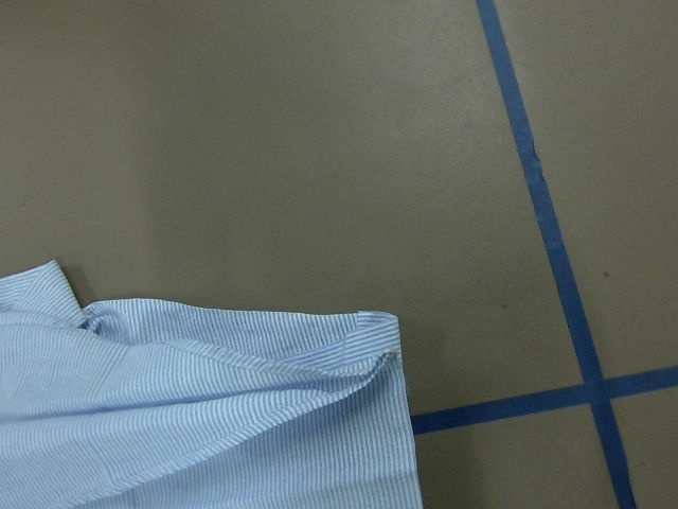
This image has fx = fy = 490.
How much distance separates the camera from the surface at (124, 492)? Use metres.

Close to 0.275 metres.

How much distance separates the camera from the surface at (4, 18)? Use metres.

Close to 0.356 metres.

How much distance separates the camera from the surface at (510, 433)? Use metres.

Close to 0.253 metres.

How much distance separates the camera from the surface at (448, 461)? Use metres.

Close to 0.254 metres.

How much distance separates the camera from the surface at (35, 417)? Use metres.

Close to 0.292 metres.

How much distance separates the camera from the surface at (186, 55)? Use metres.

Close to 0.324 metres.

